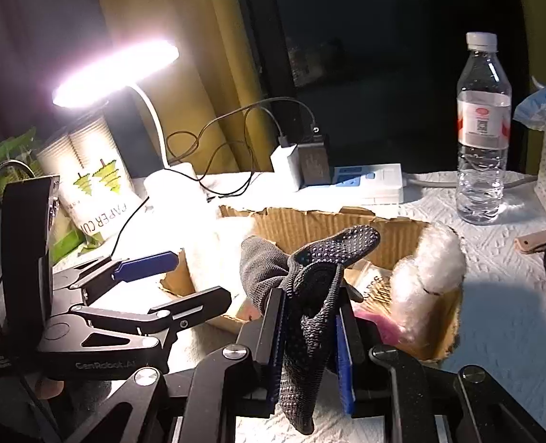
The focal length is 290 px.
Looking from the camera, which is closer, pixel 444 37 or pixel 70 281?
pixel 70 281

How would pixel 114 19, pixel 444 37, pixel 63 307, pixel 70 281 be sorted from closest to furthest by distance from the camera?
pixel 63 307
pixel 70 281
pixel 114 19
pixel 444 37

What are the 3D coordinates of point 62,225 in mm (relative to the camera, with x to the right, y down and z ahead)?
(-415, 9, 471)

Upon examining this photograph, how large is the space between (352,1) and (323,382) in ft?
2.661

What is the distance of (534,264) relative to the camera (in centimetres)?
22.0

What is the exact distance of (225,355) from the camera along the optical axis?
7.7cm

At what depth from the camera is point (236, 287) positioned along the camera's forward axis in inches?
10.70

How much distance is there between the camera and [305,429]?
104mm

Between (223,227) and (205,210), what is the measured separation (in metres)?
0.170

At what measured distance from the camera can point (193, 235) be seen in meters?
0.299

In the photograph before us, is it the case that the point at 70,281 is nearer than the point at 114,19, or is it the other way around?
the point at 70,281

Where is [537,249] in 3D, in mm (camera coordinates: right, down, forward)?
(293, 33, 229)

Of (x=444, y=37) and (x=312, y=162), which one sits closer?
(x=312, y=162)

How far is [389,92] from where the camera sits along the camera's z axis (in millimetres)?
712

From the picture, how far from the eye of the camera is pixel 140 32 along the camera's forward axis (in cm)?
44.9

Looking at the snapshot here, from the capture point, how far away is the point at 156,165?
2.219ft

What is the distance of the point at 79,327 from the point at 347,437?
0.635 feet

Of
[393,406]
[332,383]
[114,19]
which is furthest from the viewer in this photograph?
[114,19]

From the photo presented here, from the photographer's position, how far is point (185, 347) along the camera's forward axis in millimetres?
279

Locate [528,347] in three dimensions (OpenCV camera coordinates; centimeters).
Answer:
(21.4, 11.1, 16.2)

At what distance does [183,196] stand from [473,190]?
428 mm

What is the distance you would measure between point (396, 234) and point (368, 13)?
26.19 inches

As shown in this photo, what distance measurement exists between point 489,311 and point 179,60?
0.638m
